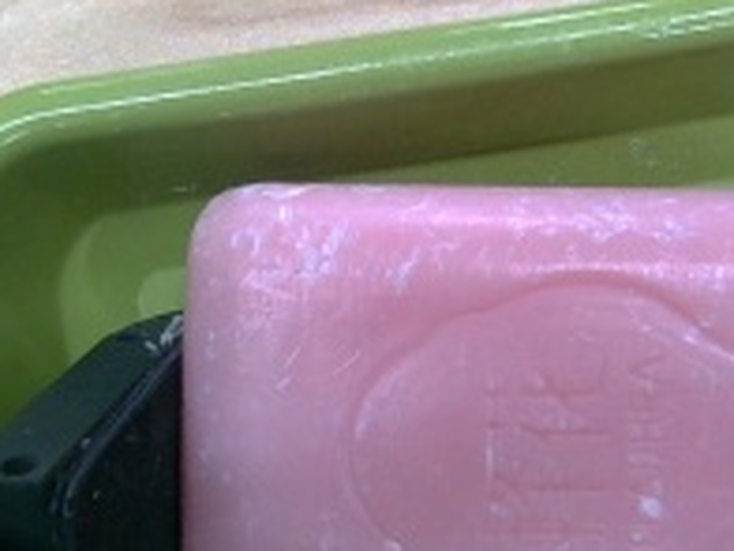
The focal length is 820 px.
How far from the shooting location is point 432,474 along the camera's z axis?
0.231 feet

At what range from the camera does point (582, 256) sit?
2.68 inches

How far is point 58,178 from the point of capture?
9.3 centimetres

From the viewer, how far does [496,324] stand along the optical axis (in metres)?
0.069

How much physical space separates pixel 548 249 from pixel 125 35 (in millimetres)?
84

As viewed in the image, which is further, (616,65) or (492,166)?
(492,166)

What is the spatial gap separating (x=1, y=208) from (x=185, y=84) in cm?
2.5

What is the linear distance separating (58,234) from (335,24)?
5.1cm

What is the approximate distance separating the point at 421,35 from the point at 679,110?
0.036 meters

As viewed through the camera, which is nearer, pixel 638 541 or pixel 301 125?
pixel 638 541

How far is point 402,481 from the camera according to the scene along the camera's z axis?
71mm

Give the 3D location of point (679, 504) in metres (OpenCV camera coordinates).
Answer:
(0.028, 0.020, 0.068)

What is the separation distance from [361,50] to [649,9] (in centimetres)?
2.8

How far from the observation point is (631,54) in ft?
0.260

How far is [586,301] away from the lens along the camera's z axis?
68mm

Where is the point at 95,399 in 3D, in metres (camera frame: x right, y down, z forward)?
(-0.024, 0.011, 0.075)

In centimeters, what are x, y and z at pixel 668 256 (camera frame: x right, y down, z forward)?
(2.6, -0.2, 6.7)

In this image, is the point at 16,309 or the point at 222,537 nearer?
the point at 222,537

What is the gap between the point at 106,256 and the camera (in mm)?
106

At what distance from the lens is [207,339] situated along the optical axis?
74 millimetres
